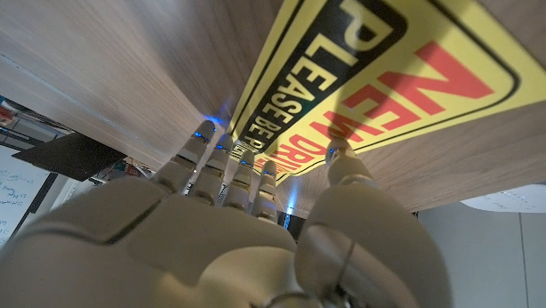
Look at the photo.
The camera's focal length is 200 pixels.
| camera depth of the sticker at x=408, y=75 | 8.3 cm |
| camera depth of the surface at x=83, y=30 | 12.3 cm |
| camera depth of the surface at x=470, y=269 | 113.9 cm |
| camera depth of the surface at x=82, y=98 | 24.3 cm |
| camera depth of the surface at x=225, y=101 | 14.9 cm |
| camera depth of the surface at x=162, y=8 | 9.1 cm |
